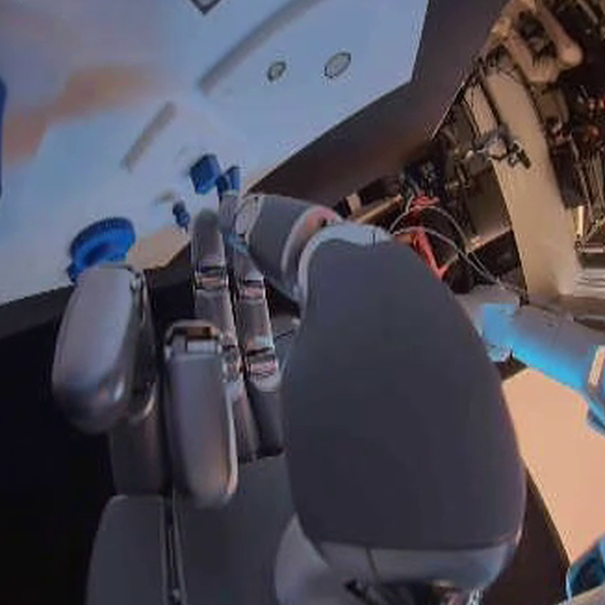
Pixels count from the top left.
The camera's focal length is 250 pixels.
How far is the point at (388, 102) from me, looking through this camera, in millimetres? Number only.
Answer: 261
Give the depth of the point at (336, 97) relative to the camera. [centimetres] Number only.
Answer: 20.1
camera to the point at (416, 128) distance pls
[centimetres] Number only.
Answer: 39.6
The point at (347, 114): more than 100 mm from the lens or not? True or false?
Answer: True.
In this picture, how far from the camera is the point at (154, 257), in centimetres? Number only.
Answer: 31.6
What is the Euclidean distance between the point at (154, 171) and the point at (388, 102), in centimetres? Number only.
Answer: 26.6
